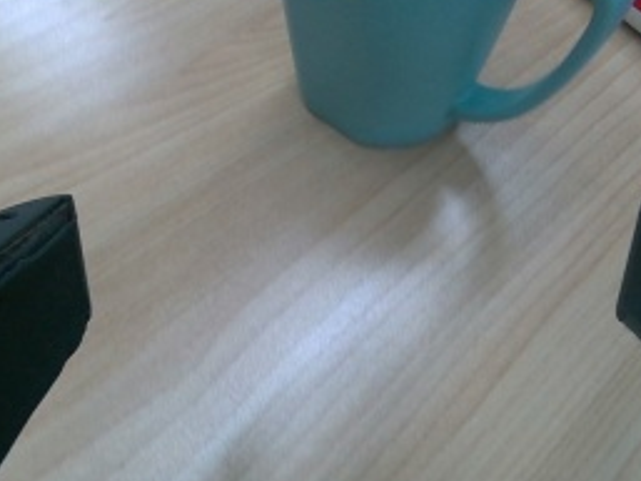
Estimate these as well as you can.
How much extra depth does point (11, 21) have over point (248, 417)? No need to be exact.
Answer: About 0.09 m further away.
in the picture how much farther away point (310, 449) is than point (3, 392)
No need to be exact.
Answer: Roughly 0.10 m.
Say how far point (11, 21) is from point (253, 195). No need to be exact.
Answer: Best guess: 0.16 m.
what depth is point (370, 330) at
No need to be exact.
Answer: The camera is 0.18 m from point (370, 330).
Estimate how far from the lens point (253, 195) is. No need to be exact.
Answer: It's 0.21 m away.
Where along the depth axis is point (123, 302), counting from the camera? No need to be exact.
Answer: The camera is 0.19 m from point (123, 302).
